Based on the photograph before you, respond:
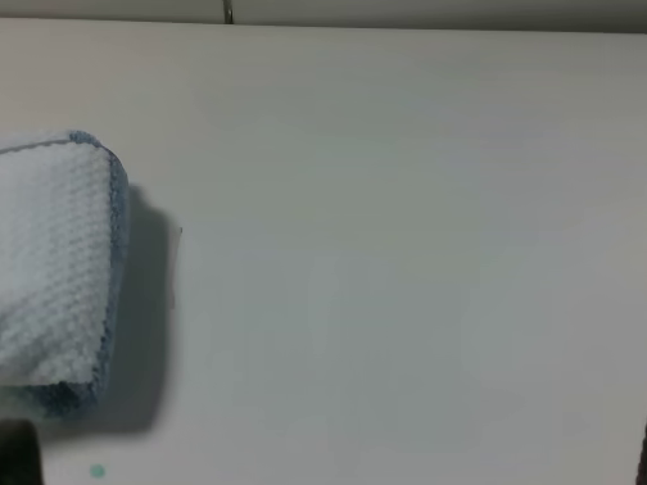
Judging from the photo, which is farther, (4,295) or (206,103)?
(206,103)

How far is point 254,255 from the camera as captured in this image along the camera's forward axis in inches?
19.55

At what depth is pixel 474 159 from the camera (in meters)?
0.57

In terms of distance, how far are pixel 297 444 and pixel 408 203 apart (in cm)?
20.0

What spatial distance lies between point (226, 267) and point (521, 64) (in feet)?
1.06

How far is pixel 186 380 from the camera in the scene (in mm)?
431

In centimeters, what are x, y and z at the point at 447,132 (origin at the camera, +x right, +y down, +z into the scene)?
(9.3, -8.3, 59.0)

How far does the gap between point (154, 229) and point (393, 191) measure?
166 millimetres

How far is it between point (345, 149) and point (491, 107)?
0.13m

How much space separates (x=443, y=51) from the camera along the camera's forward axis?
666 millimetres

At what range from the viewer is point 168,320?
1.507 ft

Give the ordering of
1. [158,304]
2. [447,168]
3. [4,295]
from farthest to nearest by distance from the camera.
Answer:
[447,168], [158,304], [4,295]

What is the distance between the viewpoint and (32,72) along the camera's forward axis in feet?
2.09

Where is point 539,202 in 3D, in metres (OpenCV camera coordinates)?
(0.149, -0.028, 0.538)

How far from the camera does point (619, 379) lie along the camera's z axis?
0.44 m

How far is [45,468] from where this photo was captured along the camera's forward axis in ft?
1.29

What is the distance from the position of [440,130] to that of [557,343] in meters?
0.20

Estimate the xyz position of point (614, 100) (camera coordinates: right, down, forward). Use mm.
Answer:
(229, -111, 622)

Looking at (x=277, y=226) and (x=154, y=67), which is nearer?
(x=277, y=226)

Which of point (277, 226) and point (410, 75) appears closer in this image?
point (277, 226)

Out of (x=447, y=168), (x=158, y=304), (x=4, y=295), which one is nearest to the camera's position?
(x=4, y=295)

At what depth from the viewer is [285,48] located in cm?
66.7

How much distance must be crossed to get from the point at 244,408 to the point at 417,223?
0.590 ft
